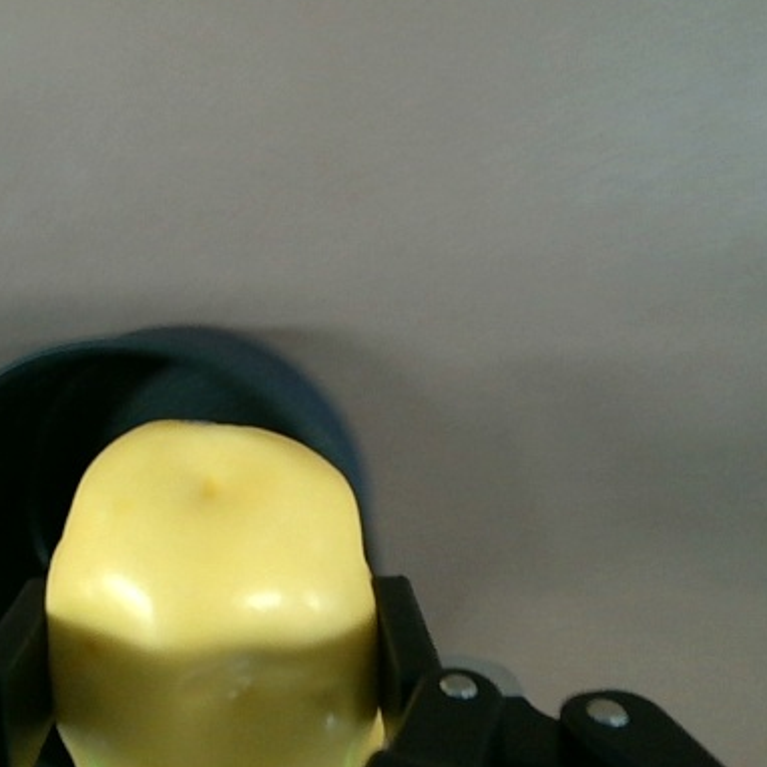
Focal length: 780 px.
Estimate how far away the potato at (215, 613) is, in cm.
14.5
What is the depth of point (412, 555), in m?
0.333
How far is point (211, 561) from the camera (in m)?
0.140
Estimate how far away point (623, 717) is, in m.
0.101
